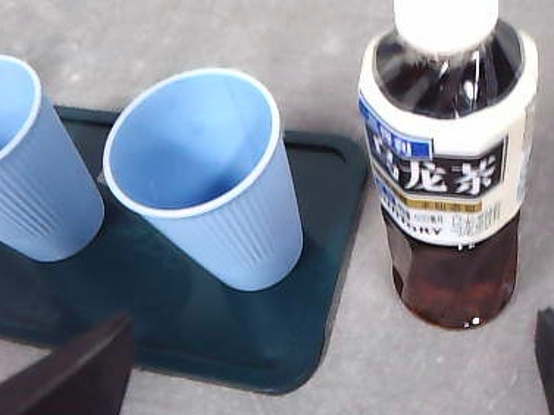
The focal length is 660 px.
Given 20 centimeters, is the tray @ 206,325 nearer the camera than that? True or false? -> false
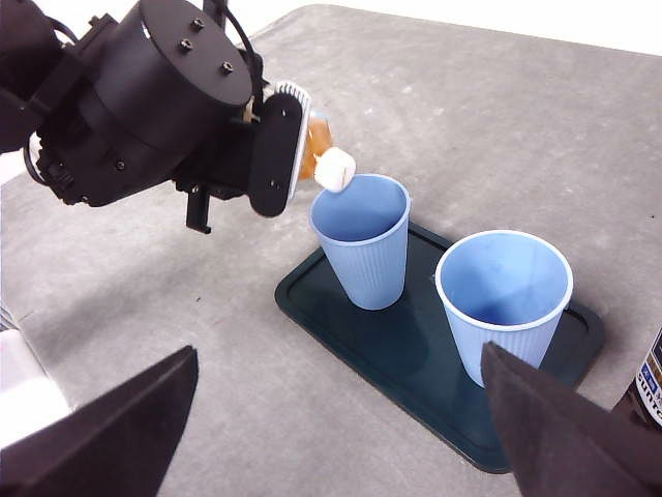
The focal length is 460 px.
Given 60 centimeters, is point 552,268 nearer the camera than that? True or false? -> true
